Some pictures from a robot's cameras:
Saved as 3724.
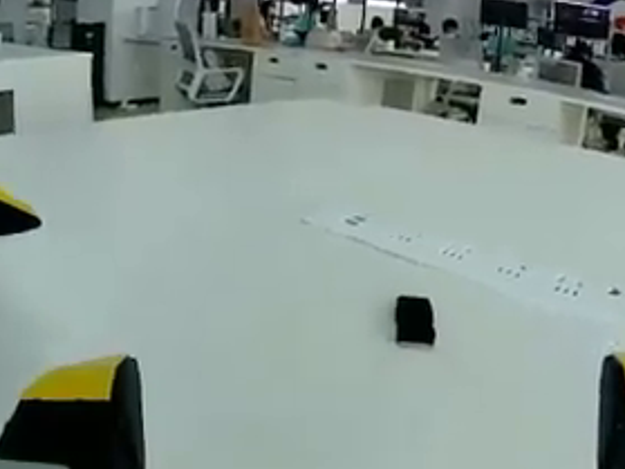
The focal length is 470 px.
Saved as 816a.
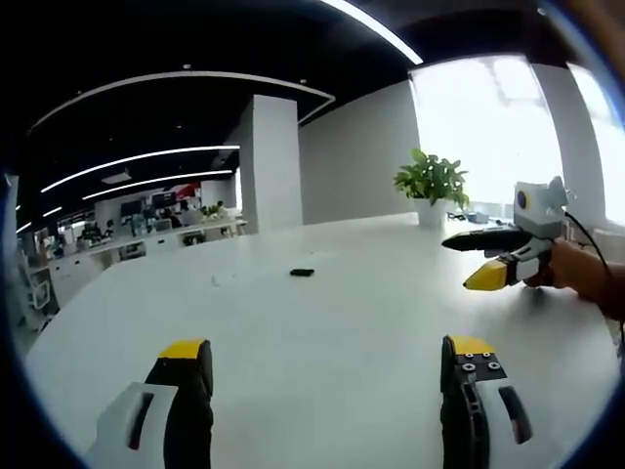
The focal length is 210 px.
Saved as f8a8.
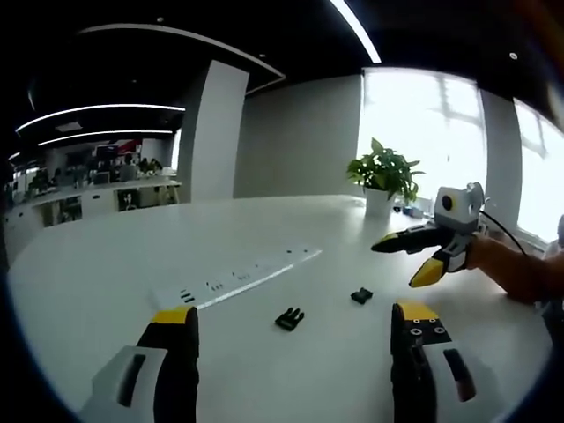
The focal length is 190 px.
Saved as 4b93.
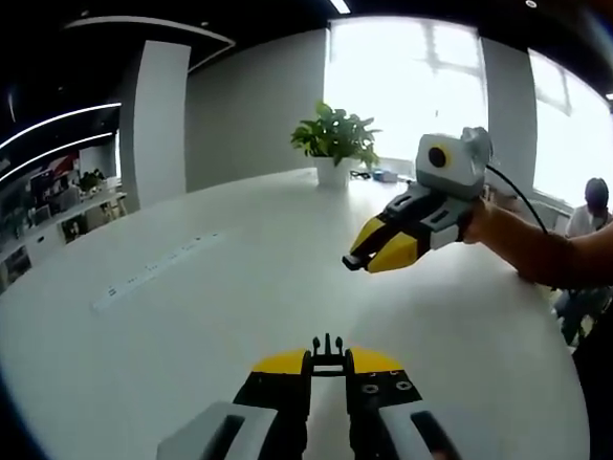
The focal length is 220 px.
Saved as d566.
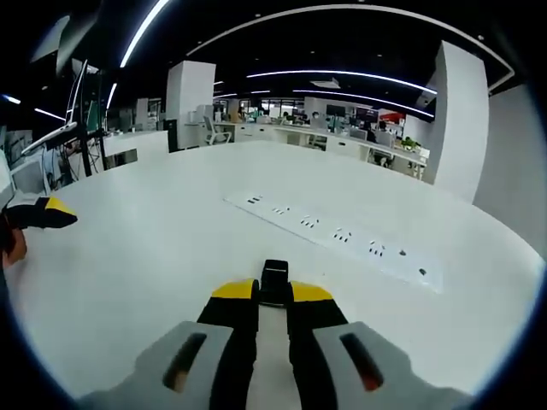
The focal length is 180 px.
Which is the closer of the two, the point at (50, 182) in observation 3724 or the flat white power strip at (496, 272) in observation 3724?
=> the flat white power strip at (496, 272) in observation 3724
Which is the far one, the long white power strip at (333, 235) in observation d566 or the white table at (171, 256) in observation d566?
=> the long white power strip
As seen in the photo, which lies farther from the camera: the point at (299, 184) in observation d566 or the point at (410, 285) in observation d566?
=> the point at (299, 184) in observation d566
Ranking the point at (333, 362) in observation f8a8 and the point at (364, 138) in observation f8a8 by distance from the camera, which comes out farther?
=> the point at (364, 138) in observation f8a8
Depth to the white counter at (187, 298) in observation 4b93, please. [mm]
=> about 235 mm
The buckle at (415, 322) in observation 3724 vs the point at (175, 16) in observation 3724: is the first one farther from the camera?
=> nope
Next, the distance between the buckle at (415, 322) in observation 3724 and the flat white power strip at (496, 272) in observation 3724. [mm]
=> about 97 mm
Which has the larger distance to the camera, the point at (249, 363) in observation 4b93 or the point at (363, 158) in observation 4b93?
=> the point at (363, 158) in observation 4b93
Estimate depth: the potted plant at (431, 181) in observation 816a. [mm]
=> about 792 mm
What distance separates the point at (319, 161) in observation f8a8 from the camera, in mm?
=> about 2527 mm
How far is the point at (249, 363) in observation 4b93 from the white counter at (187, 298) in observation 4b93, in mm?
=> about 129 mm
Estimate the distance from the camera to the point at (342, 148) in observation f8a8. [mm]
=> about 2303 mm
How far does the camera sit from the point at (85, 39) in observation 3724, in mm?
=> about 4126 mm
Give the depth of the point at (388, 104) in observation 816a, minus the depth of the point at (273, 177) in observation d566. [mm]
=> 2022 mm
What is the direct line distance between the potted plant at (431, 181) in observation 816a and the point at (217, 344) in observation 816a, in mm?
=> about 935 mm
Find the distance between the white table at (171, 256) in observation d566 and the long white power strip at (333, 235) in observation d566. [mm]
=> about 169 mm
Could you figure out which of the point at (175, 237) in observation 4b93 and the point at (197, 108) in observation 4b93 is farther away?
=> the point at (197, 108) in observation 4b93
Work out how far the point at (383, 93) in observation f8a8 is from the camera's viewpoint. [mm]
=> about 1866 mm
